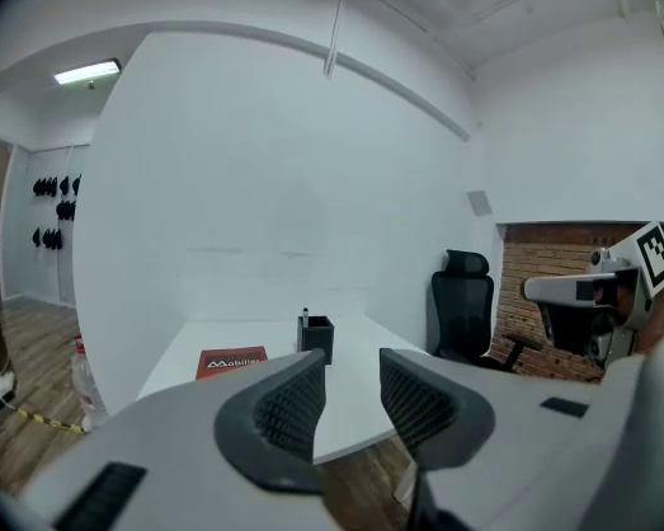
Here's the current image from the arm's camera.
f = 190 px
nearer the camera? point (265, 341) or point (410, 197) point (265, 341)
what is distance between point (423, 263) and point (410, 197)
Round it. 0.40 m
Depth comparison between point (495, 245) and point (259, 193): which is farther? point (495, 245)
